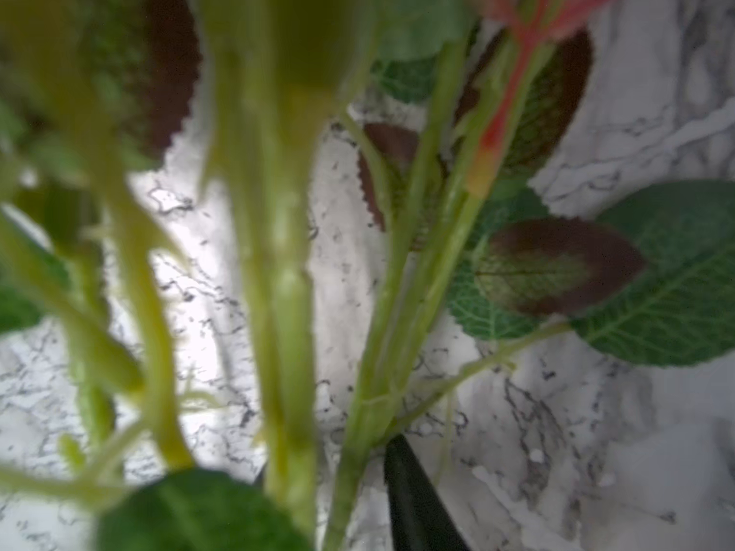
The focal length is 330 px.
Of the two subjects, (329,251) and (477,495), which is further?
(477,495)

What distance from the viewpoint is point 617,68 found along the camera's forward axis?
2.84 inches

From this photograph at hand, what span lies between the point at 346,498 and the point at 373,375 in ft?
0.13

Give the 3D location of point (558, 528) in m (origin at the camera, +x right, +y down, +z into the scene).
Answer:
(0.058, 0.072, 0.104)

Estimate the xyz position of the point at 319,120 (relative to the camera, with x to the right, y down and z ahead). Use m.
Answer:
(-0.010, -0.029, 0.065)

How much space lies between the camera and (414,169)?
0.243 feet

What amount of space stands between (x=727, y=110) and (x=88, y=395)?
165mm

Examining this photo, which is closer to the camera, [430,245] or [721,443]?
[430,245]

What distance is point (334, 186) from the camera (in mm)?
75

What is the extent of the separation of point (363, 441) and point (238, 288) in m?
0.05

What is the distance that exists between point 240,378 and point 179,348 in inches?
0.70

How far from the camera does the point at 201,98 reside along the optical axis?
0.07 metres

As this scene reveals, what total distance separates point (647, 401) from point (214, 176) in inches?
4.89

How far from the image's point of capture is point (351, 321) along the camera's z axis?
0.273ft

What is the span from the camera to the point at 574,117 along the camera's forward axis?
0.243 ft

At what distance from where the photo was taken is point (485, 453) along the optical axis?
96 mm

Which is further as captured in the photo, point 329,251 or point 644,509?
point 644,509

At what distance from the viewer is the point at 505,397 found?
9.1 cm

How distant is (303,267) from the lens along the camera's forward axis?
0.251 ft

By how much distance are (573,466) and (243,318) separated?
0.10 metres

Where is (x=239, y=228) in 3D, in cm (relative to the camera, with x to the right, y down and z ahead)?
(-3.0, -1.0, 7.2)
